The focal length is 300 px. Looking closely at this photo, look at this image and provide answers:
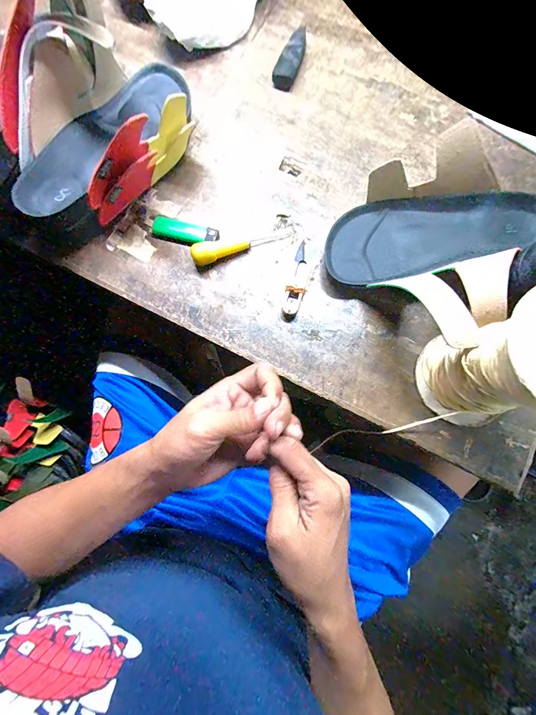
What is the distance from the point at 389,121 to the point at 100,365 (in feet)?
1.82

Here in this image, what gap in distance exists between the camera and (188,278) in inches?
14.48

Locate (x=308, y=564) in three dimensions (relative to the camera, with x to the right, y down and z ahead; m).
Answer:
(0.028, 0.144, 0.210)

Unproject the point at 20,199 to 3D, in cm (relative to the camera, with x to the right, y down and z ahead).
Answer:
(-26.7, -17.0, 32.7)

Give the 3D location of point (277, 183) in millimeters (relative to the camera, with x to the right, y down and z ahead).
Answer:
(12, -226, 393)

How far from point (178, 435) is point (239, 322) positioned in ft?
0.53

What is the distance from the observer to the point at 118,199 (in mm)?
354

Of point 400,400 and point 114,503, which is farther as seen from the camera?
point 400,400

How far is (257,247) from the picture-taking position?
0.38 metres

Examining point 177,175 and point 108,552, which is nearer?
point 108,552

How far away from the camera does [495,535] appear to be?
37.49 inches

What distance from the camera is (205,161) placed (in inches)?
15.71

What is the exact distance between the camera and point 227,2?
0.40 m

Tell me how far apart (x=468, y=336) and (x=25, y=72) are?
0.49 meters

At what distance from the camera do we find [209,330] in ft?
1.16

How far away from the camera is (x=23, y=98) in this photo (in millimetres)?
304

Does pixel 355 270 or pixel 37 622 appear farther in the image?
pixel 355 270

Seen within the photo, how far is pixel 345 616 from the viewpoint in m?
0.23

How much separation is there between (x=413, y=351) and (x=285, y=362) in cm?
14.9

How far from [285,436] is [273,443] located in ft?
0.04

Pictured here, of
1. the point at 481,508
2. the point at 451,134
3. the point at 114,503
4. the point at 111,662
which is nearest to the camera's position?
the point at 111,662

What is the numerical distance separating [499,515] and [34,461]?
1.31 metres

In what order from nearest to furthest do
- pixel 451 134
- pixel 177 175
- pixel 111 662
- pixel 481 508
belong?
1. pixel 111 662
2. pixel 451 134
3. pixel 177 175
4. pixel 481 508
